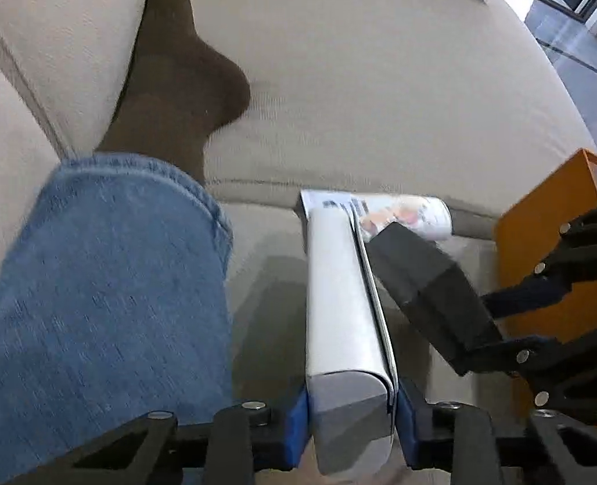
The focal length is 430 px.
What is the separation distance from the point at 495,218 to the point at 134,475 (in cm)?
39.1

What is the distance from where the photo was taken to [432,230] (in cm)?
33.2

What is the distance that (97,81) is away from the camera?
31.4cm

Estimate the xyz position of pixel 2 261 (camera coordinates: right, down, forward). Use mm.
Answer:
(-168, 6, 201)

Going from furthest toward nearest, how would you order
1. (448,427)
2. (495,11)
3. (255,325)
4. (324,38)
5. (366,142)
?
(495,11)
(324,38)
(366,142)
(255,325)
(448,427)

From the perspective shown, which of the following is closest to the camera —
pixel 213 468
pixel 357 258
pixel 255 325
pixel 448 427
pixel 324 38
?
pixel 213 468

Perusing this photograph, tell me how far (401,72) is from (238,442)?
18.81 inches

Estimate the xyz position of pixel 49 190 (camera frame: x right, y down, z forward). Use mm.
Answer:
(-148, -33, 224)

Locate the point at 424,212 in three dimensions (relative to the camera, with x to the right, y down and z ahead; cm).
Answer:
(10.1, -2.5, 33.8)

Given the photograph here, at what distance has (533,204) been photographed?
310 mm

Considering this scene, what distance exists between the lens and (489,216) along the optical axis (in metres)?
0.38

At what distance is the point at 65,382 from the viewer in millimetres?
139

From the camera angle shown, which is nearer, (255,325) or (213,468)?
(213,468)

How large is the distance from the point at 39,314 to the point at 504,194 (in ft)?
1.35

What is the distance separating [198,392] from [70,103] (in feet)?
0.78

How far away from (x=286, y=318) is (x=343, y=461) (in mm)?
164

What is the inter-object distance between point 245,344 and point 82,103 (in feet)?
0.72

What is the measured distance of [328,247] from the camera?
7.32 inches

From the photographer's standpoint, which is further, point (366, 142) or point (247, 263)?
point (366, 142)

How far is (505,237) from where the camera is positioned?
0.34m

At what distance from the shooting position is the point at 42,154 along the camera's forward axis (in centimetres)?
24.8

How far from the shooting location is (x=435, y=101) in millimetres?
459

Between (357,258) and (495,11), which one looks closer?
(357,258)
